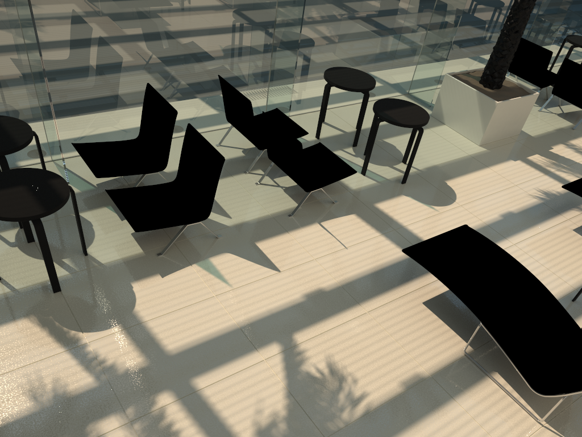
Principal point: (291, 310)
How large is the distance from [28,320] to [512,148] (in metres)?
6.85

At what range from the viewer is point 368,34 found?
22.8 ft

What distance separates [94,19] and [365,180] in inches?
133

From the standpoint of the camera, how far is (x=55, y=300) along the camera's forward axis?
4.16 meters

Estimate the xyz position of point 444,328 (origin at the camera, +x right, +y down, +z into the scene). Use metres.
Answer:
(1.41, 0.16, 4.57)

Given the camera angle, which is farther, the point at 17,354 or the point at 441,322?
the point at 441,322

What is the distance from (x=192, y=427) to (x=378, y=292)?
223 centimetres

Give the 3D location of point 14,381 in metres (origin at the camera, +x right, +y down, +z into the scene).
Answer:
(-2.00, 0.51, 3.59)

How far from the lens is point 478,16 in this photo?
26.2 ft

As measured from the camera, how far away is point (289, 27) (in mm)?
5805

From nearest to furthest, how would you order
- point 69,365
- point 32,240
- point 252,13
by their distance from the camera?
point 69,365, point 32,240, point 252,13

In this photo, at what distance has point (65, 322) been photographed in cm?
401

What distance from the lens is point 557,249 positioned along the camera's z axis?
18.7 feet

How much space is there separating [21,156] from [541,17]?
29.1 feet

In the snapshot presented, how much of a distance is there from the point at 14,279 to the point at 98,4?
110 inches

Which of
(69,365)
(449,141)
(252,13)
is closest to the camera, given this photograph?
(69,365)

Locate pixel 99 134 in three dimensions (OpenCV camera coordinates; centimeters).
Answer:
(-218, -200, 564)

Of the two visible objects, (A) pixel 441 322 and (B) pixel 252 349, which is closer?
(B) pixel 252 349

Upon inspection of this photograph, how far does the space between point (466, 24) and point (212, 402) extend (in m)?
7.58

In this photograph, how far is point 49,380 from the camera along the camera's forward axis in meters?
3.63

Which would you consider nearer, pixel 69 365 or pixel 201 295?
pixel 69 365

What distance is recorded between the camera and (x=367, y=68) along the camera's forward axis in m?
7.34

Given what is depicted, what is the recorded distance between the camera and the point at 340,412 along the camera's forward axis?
12.4 ft
